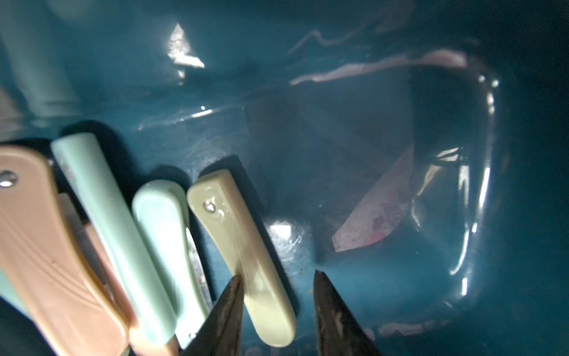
Of the two, the spot at pixel (227, 19) and the spot at pixel (340, 262), the one nearest the camera is the spot at pixel (227, 19).
The camera sees the spot at pixel (264, 305) at a depth of 9.7 centimeters.
The distance between the lens and the spot at pixel (401, 313) is 11.5 centimeters.
The z-distance from the camera to the spot at pixel (249, 341) is 12.0 centimeters.
The estimated depth of the spot at pixel (388, 51) from the camera is 7.0 centimeters.
